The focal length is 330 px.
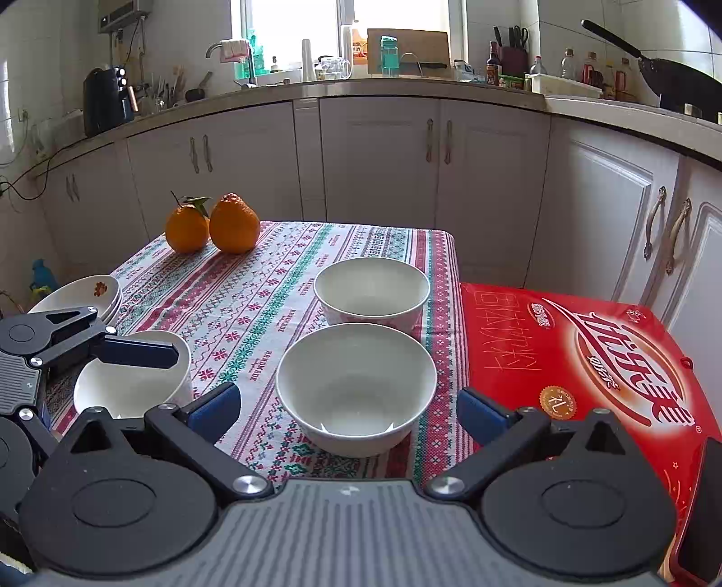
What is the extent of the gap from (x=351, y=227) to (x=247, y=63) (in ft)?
3.977

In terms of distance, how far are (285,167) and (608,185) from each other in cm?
97.4

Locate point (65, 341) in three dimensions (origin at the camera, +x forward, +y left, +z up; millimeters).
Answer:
(141, 162, -18)

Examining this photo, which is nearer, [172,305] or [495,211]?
[172,305]

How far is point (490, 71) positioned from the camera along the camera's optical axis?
3.452 feet

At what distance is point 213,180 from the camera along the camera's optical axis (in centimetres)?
111.5

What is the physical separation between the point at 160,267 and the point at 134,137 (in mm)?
989

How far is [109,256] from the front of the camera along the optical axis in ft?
4.538

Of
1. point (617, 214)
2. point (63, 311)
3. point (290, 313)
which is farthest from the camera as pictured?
point (617, 214)

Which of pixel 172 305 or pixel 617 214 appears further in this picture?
pixel 617 214

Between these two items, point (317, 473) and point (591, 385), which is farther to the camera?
point (591, 385)

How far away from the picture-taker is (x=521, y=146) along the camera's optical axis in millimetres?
891

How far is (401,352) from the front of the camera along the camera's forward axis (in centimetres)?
25.3

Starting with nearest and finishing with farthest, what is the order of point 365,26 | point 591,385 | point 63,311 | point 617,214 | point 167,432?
point 167,432
point 63,311
point 591,385
point 617,214
point 365,26

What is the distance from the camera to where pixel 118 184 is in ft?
3.761

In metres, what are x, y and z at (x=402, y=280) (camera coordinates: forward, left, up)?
(0.347, -0.055, 0.031)

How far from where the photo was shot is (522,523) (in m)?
0.040

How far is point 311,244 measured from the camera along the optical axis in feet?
1.714

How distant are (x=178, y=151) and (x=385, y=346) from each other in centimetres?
121.4

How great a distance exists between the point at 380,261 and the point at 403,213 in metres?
0.812

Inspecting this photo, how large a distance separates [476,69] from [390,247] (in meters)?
1.222

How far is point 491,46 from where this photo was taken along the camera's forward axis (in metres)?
1.002

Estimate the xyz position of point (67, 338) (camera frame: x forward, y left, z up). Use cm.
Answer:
(14.3, 16.3, -1.7)
